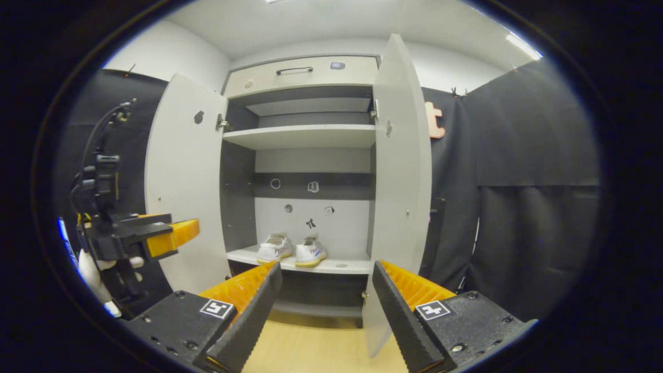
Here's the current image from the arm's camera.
(1) How far back from the lens is the cabinet at pixel (302, 69)?
Solution: around 0.459 metres
(2) Does the camera see the spot at (427, 301) from a shorter distance than the spot at (243, 95)? Write 1 for yes and 0 for no.
Solution: 1
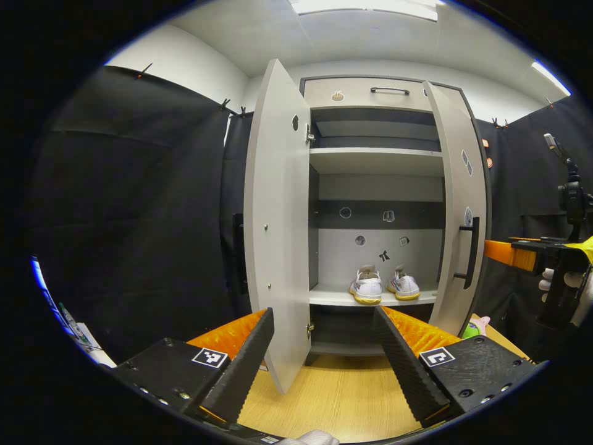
(3) How far back from the lens is the spot at (320, 133)?
Solution: around 0.630 metres
(4) Does the camera see the spot at (261, 185) from a shorter distance than the shoe cabinet at pixel (375, 161)? Write 1 for yes and 0 for no.
Solution: 1
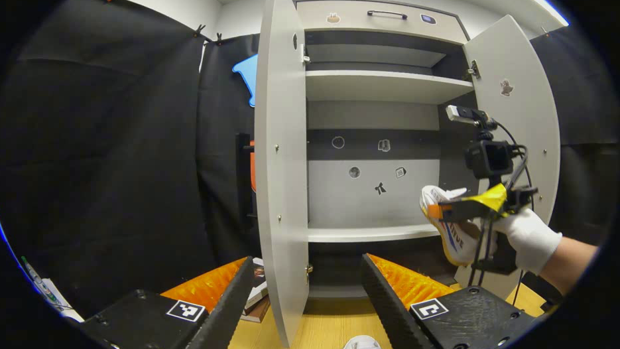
(5) How far back from the lens is the spot at (364, 150)?
Solution: around 0.676 metres
(6) Does the camera see the spot at (278, 205) from a shorter distance than the spot at (176, 30)? Write 1 for yes and 0 for no.
Solution: 1
